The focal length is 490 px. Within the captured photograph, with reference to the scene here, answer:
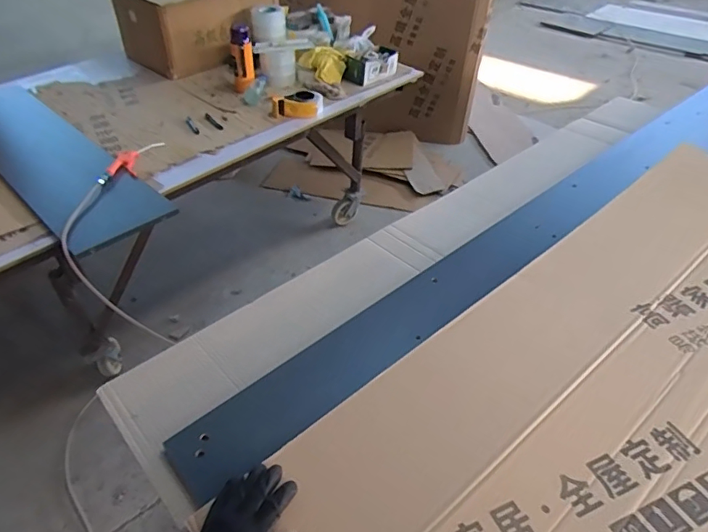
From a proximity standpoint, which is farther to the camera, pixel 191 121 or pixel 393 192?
pixel 393 192

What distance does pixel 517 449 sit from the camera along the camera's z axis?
2.171 feet

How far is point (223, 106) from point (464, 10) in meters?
1.180

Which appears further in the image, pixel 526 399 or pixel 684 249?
pixel 684 249

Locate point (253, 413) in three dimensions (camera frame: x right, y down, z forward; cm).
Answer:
(-14.5, 21.2, 68.8)

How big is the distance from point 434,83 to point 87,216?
1.752m

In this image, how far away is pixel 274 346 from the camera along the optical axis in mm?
784

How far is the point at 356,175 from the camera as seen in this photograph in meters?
2.020

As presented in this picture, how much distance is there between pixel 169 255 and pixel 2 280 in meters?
0.568

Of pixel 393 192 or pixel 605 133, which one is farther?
pixel 393 192

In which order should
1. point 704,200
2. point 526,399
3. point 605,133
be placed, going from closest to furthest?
point 526,399, point 704,200, point 605,133

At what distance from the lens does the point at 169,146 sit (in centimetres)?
152.7

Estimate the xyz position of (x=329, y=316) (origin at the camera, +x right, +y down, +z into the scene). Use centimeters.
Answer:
(-4.3, 8.7, 84.0)

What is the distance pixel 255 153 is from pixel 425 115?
1.219 meters

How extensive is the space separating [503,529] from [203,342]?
0.511 metres

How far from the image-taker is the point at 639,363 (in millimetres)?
774

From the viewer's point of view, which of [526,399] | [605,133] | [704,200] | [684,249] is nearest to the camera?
[526,399]

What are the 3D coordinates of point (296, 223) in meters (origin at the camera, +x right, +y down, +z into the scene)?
(-0.261, -0.189, 2.193)

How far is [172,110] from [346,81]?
25.10 inches

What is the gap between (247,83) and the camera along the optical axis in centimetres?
173.3

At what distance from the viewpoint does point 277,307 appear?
0.850m

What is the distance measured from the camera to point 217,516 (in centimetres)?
56.3

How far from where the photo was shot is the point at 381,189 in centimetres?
236.8
